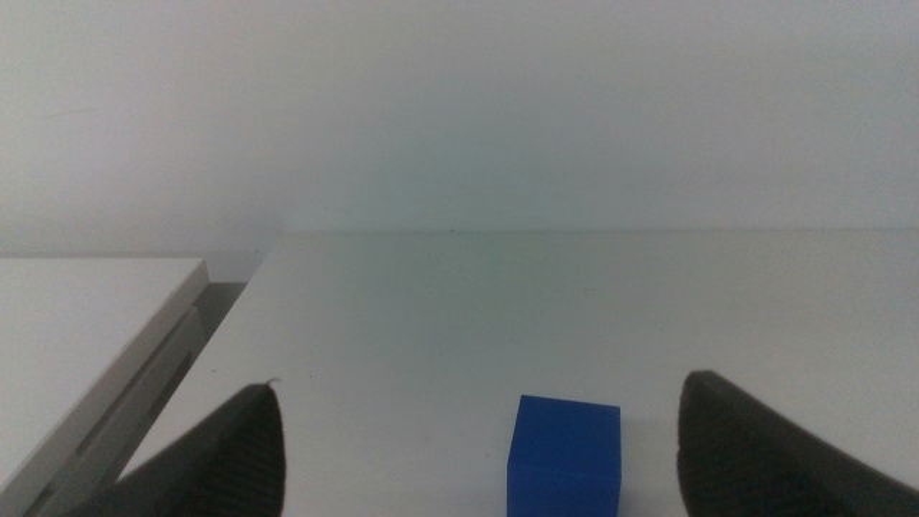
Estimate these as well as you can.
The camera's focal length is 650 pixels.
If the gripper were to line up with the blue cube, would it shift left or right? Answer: right
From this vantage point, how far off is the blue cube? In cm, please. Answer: 29.5 centimeters
